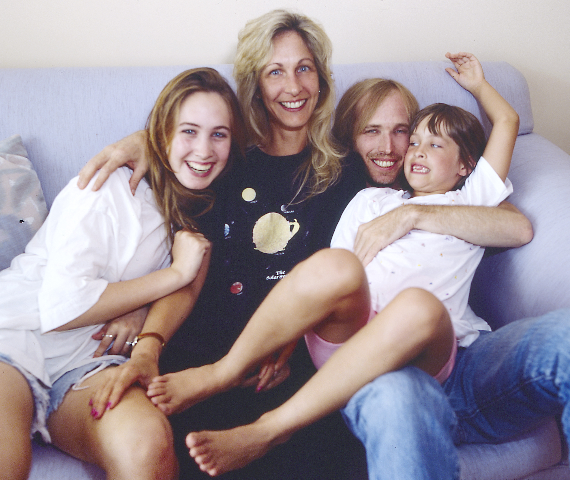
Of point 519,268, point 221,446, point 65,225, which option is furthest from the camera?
point 519,268

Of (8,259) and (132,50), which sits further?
(132,50)

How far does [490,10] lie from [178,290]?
5.03 ft

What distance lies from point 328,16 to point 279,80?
0.49 meters

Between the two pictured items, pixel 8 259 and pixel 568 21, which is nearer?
pixel 8 259

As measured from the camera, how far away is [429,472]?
2.07ft

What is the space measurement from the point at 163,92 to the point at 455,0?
3.82ft

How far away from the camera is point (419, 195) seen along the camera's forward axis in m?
1.19

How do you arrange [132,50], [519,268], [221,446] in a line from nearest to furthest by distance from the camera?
[221,446] < [519,268] < [132,50]

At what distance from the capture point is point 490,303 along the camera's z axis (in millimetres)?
1161

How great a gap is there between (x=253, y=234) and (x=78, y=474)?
0.65m

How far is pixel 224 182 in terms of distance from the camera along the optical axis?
3.82 feet

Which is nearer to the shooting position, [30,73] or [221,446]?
[221,446]

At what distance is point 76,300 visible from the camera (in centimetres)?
86

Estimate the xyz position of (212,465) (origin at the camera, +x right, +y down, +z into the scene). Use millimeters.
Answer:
(-127, 397, 737)

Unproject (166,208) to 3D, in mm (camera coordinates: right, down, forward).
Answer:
(-299, -79, 1053)

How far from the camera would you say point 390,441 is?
0.65 metres

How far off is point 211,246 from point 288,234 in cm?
21

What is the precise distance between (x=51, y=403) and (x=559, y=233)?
1.22 metres

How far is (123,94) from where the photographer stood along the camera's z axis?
1216 millimetres

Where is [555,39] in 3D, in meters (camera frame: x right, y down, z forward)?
(1.07, -0.79, 1.65)

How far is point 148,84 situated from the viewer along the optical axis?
1232 millimetres

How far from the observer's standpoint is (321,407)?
0.77 metres
